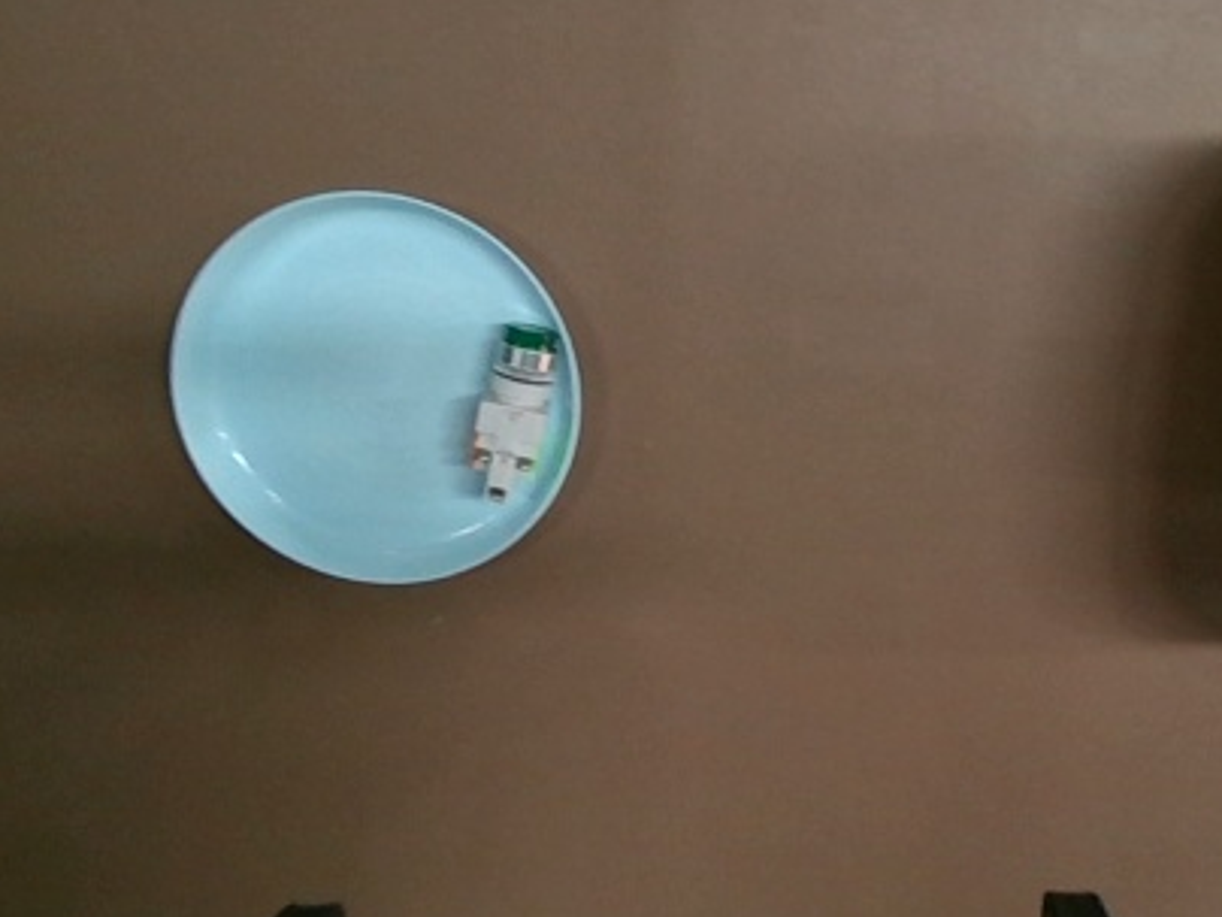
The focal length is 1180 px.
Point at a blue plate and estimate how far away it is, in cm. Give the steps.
Position in the image: (337, 331)
Endpoints: (170, 387), (579, 387)
Size in pixels = 579 - 170 = 409 px
Actual size ≈ 18.7 cm
Distance from the camera = focal length · actual size / size in pixels = 1180 · 18.7 / 409 = 54.0 cm
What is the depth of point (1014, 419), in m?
0.578
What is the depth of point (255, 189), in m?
0.524
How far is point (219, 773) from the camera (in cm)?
60.5
